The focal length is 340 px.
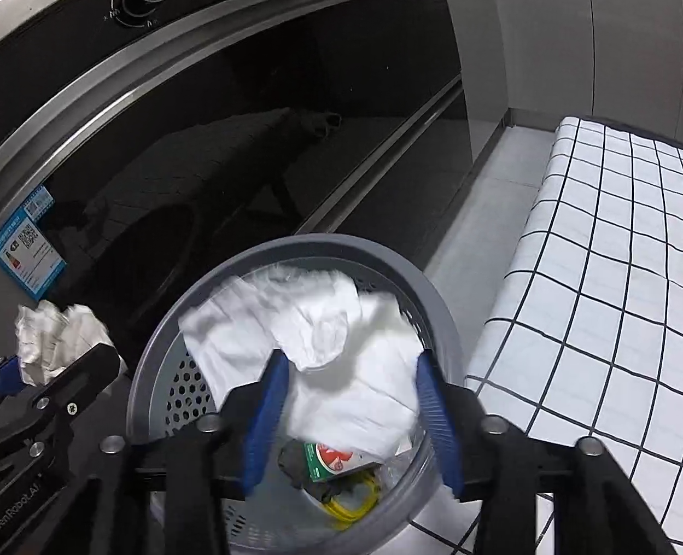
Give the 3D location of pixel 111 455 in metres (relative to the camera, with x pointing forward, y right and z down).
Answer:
(0.058, -0.056, 0.042)

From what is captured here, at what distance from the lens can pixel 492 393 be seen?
17.8 centimetres

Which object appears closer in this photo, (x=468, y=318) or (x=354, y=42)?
(x=354, y=42)

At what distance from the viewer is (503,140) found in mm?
1093

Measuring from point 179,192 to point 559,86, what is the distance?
1290mm

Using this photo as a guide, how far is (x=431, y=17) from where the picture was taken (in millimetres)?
523

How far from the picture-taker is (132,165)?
0.240 meters

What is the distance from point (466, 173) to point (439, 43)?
0.398 metres

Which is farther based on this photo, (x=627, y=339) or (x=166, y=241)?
(x=166, y=241)

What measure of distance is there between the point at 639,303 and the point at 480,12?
3.230 ft

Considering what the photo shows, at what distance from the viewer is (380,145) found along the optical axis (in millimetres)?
517

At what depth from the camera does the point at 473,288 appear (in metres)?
0.747

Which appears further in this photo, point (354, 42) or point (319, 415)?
point (354, 42)

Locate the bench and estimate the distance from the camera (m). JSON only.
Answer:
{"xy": [640, 304], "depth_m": 0.173}

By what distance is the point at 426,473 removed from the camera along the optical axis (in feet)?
0.475

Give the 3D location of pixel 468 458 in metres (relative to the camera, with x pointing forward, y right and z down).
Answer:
(0.065, 0.029, 0.042)

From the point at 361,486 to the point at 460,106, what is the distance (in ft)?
2.724

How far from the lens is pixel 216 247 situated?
0.342m

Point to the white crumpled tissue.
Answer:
(328, 342)
